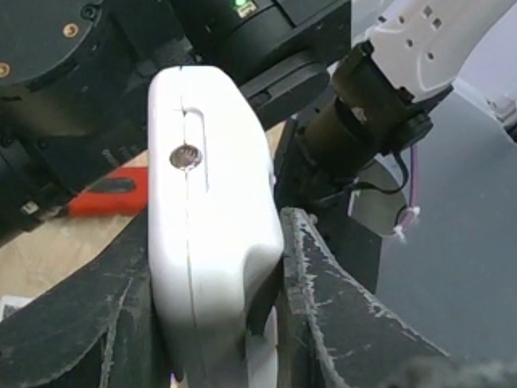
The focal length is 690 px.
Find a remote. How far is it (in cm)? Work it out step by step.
Location: (210, 181)
Edges: (150, 275), (272, 275)
Size in the image = 272 - 150 = 122 px
Real size ≈ 1.8 cm
Depth = focal length * real size / size in the image = 690 * 1.8 / 122 = 10.2 cm
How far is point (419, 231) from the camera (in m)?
0.671
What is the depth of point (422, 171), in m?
0.735
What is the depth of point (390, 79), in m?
0.537
